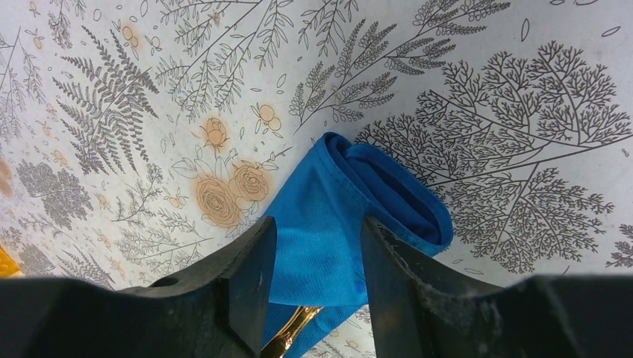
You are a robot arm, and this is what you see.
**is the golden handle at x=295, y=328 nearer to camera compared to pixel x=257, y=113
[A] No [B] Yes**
A

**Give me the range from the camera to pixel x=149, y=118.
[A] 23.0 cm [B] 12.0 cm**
A

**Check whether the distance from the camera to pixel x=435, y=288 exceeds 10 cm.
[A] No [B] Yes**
A

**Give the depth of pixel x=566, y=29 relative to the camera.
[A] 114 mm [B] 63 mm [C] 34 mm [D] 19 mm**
A

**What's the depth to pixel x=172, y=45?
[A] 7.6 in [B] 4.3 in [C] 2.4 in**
A

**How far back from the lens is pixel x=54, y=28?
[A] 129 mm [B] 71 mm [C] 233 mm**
C

